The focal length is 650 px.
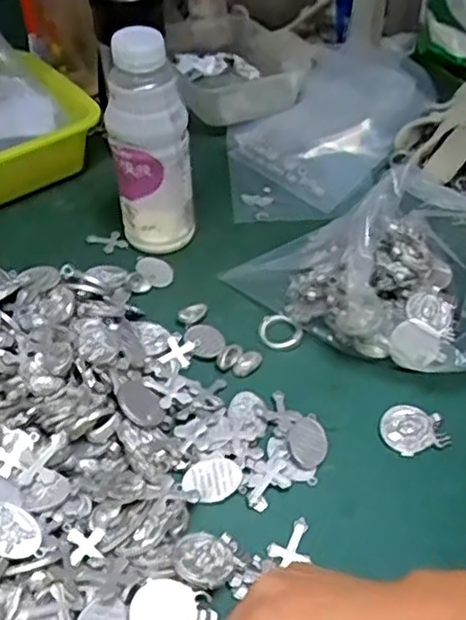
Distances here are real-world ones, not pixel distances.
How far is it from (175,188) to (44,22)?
1.168ft

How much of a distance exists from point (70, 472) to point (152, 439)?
59 mm

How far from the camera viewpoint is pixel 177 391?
49.3cm

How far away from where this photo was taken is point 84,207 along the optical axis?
66.8 centimetres

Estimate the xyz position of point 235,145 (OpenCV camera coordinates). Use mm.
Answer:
(3, -188, 748)

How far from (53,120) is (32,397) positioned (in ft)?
1.17

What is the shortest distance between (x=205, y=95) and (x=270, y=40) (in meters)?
0.15

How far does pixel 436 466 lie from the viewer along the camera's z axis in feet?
1.53

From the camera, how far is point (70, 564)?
0.40 meters

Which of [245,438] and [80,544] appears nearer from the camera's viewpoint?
[80,544]

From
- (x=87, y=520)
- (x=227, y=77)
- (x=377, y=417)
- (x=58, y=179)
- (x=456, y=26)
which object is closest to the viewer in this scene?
(x=87, y=520)

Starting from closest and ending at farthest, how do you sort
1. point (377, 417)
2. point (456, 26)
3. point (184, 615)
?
point (184, 615) < point (377, 417) < point (456, 26)

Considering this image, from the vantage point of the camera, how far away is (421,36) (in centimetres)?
172.6

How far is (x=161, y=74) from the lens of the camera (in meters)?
0.52

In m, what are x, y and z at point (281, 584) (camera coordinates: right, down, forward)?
(0.025, 0.141, 0.328)

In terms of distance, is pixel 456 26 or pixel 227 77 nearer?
pixel 227 77

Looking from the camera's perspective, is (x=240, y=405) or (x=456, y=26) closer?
(x=240, y=405)

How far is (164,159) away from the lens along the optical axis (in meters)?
0.55

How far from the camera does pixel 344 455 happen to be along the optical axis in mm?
471

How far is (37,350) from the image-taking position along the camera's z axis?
1.584ft

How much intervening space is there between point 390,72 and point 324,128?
107mm

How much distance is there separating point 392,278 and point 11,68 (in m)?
0.47

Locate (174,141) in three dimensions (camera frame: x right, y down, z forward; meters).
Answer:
(-0.048, -0.139, 0.544)
